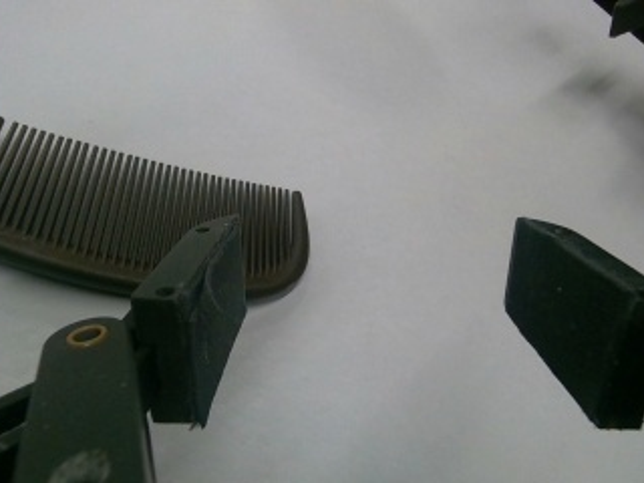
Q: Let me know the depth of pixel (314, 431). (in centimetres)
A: 13.5cm
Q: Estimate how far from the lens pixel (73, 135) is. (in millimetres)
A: 154mm
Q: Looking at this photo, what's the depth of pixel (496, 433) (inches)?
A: 6.3in
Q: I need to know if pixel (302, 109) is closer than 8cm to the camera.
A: No
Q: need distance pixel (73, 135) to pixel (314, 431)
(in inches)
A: 5.1in
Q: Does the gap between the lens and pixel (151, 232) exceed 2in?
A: Yes
